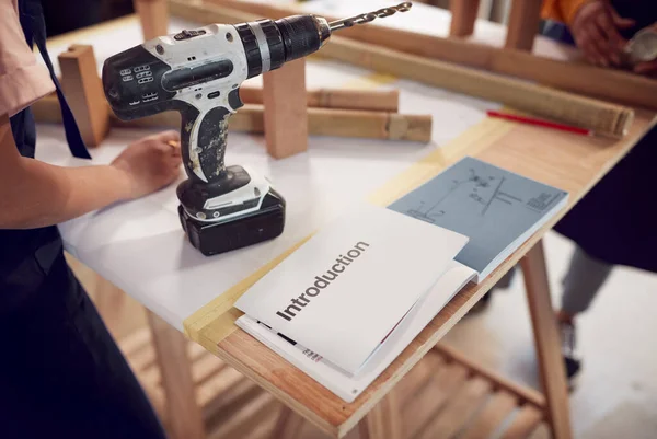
1. Camera-to-open booklet at (390, 273) range (inches)?
37.0 inches
2. Is the red pencil at (540, 123) farther from the camera than point (272, 353), or is it the other way around?
The red pencil at (540, 123)
3. Say whether the drill battery at (237, 228) is located less than 30 inches from the camera that shot this. Return a boolean.
False
4. If I'm looking through this camera, how far away is point (541, 65) (inches)?
53.6 inches
5. Depth to point (440, 203), please. (in inches)
41.8 inches
